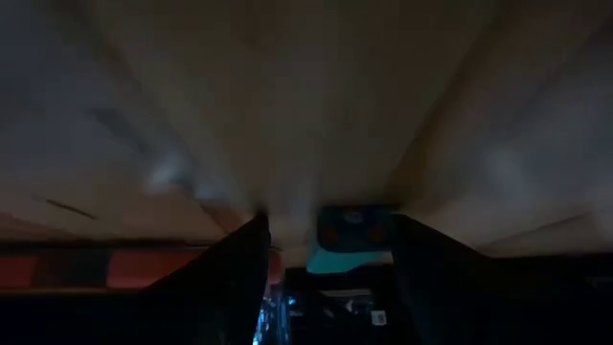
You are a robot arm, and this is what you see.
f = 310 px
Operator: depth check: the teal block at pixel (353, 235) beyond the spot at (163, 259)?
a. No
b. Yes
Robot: a.
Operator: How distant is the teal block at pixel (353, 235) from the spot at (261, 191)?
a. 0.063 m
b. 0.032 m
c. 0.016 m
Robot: b.
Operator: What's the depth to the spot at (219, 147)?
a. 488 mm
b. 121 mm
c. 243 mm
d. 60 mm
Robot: d.
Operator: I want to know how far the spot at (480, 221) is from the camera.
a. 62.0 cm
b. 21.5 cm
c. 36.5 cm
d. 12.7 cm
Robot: d.
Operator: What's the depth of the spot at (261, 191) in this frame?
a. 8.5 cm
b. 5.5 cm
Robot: a.
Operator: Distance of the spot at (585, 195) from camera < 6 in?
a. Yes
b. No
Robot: a.
